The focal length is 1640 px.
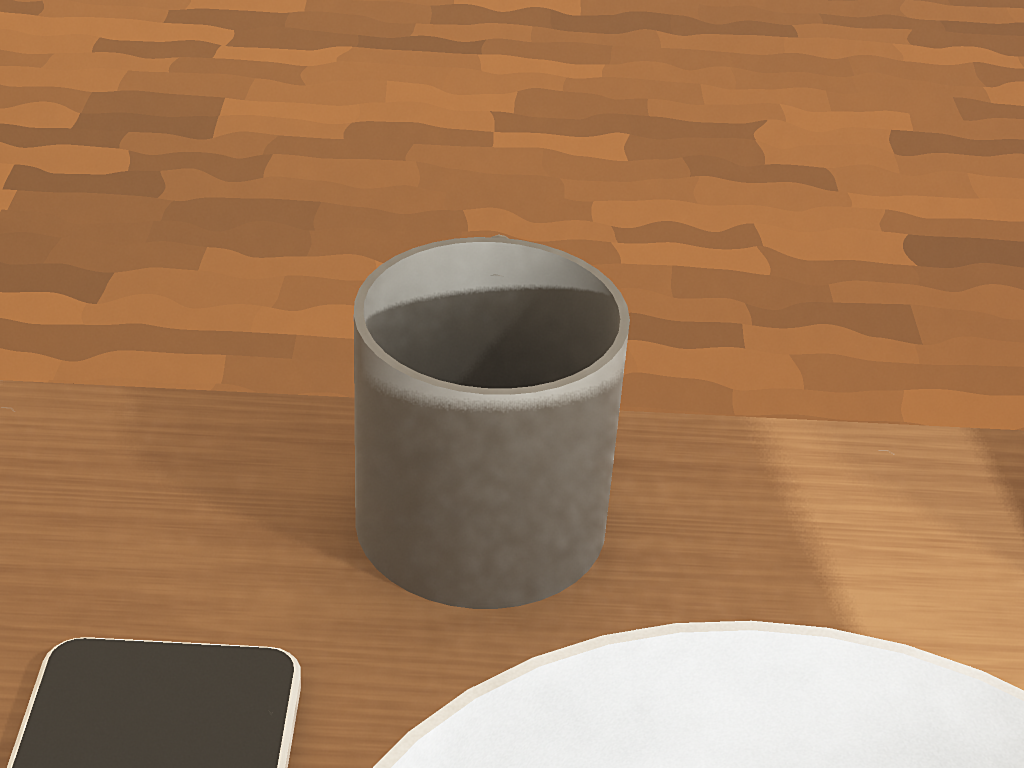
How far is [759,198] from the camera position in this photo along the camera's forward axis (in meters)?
2.037

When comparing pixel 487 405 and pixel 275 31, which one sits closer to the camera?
pixel 487 405

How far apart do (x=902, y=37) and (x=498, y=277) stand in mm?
2025

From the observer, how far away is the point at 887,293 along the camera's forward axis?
1.881 m

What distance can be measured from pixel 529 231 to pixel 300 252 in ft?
0.893

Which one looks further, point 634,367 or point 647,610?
point 634,367

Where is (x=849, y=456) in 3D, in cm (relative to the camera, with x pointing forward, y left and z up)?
(60.6, -12.4, -2.7)

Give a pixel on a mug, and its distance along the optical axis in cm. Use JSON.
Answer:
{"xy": [486, 455], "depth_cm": 49.5}

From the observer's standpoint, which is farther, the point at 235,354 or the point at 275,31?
the point at 275,31

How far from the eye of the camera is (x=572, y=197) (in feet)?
6.614

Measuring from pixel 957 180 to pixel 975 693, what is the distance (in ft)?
5.989

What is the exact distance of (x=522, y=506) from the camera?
0.509 metres

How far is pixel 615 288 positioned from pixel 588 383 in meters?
0.048

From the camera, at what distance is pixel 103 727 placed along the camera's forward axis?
0.476 metres

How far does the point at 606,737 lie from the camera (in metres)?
0.384

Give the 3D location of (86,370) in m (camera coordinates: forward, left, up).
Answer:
(1.688, 0.437, 0.014)

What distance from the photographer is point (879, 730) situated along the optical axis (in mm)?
383

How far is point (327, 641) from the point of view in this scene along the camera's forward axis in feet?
1.702
